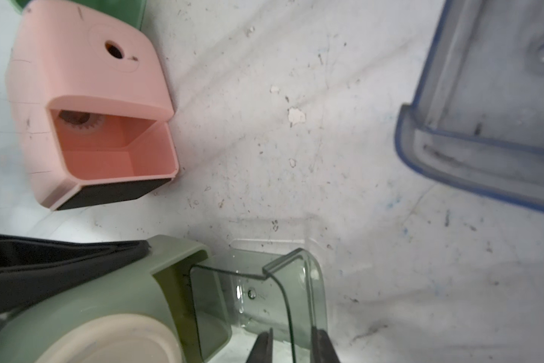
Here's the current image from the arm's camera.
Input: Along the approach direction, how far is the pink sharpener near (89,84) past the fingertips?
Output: 5.5 cm
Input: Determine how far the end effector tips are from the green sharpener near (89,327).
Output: 6.9 cm
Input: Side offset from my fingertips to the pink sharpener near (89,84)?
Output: left: 8.9 cm
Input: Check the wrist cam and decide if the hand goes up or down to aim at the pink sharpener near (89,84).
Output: up
